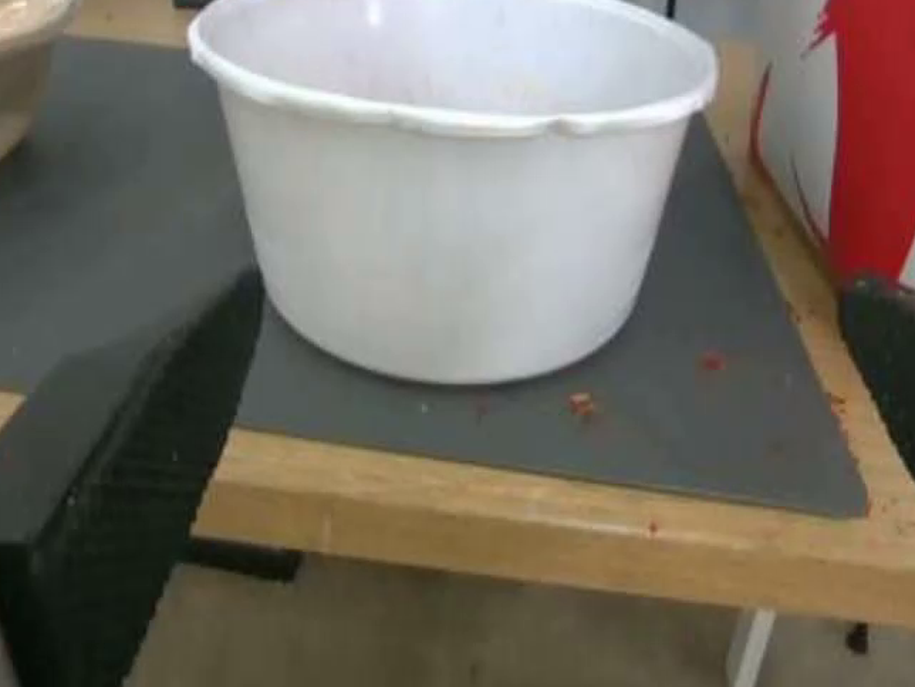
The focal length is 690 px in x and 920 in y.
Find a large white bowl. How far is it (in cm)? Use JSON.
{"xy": [455, 138], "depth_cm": 21.4}
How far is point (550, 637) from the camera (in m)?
1.169
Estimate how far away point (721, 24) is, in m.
2.904
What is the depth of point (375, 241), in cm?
23.9
